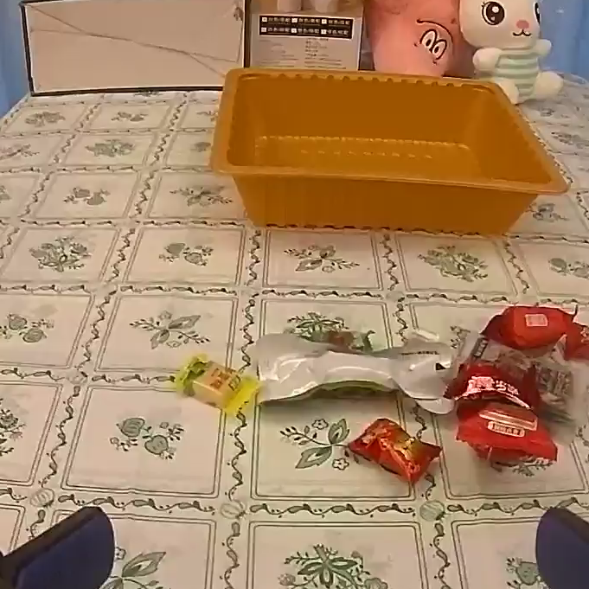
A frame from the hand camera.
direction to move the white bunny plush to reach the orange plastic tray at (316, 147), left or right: left
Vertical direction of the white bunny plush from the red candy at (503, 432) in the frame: up
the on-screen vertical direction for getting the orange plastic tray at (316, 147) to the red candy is down
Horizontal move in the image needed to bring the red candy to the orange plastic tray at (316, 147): left.
